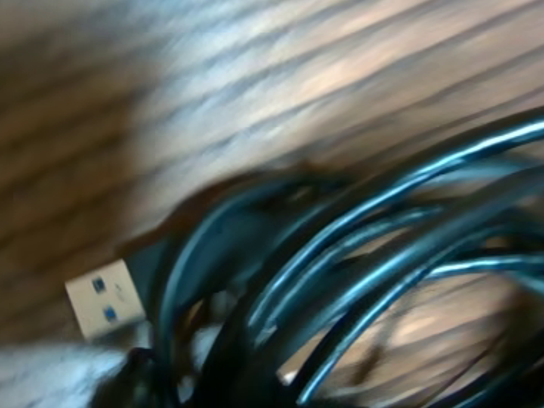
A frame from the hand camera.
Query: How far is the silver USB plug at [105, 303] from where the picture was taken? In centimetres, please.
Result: Approximately 9.4 centimetres.
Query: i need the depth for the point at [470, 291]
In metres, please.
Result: I'd estimate 0.132 metres.
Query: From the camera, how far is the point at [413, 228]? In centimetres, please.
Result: I'd estimate 9.7 centimetres.
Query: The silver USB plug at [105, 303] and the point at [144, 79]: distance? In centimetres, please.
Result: I'd say 4.5 centimetres.
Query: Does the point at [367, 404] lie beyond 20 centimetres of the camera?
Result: no
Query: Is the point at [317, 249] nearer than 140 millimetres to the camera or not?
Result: yes
